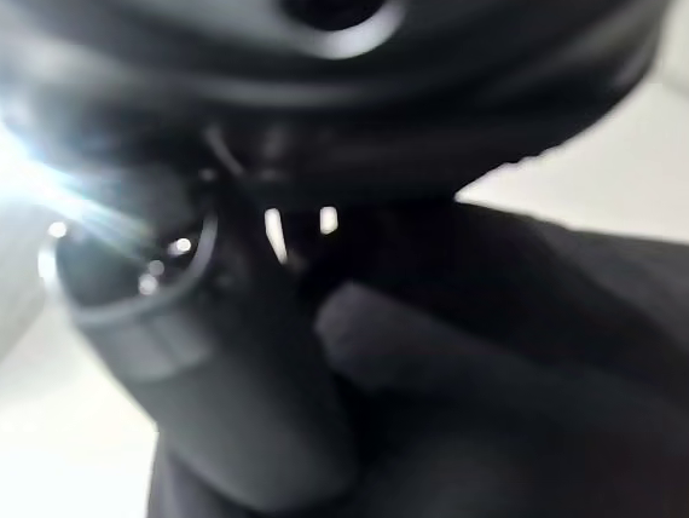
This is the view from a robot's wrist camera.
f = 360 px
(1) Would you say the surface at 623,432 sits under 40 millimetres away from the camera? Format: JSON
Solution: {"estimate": false}
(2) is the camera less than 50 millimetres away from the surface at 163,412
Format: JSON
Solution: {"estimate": false}
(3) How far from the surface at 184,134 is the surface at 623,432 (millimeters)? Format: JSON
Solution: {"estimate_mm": 118}
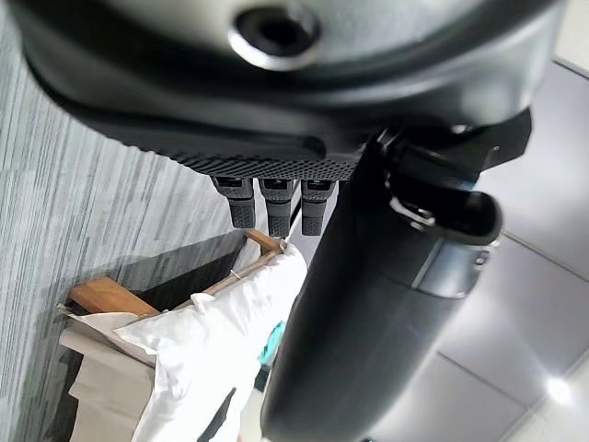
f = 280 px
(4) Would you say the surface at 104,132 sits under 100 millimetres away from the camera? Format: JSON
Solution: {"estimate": true}
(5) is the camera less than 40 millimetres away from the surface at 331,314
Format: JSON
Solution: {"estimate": false}
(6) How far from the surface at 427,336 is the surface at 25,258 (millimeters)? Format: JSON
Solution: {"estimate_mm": 1144}
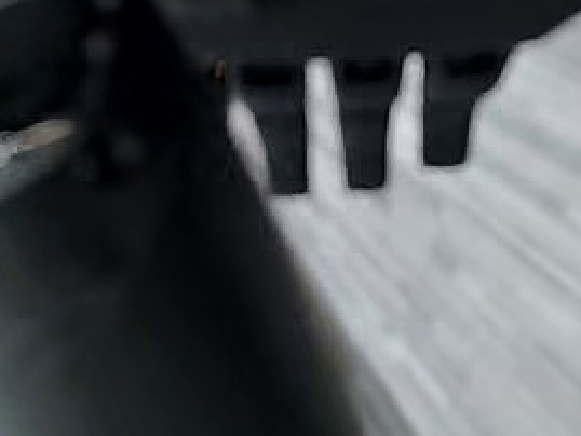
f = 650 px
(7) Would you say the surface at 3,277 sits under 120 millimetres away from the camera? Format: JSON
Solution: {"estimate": true}
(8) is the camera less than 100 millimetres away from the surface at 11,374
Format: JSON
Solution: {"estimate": true}
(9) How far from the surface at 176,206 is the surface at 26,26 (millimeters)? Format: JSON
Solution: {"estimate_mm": 22}
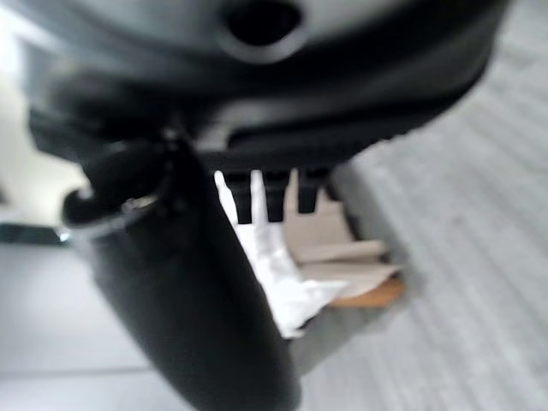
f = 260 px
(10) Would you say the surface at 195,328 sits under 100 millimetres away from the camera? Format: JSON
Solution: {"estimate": true}
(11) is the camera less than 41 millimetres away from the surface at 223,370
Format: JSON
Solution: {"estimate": false}
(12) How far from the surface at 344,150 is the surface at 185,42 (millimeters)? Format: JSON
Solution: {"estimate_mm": 55}
